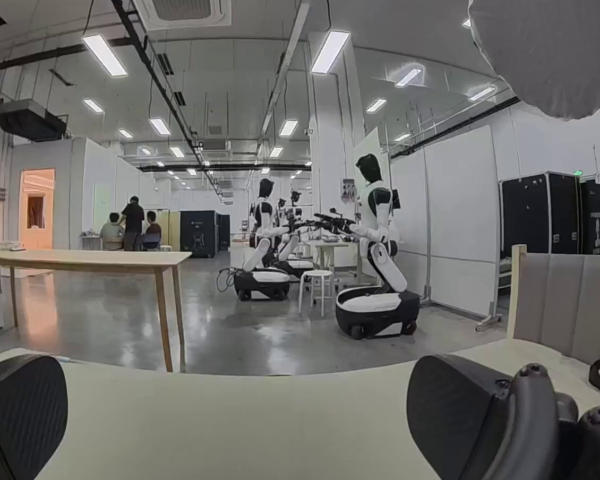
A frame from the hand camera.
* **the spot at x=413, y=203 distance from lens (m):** 3.6
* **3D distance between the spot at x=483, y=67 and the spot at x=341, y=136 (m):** 5.2
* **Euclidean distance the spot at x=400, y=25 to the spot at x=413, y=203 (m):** 4.5
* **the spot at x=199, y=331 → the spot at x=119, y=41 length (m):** 4.0
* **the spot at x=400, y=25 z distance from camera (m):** 5.3
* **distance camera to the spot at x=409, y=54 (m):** 6.5
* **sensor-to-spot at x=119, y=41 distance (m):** 3.1
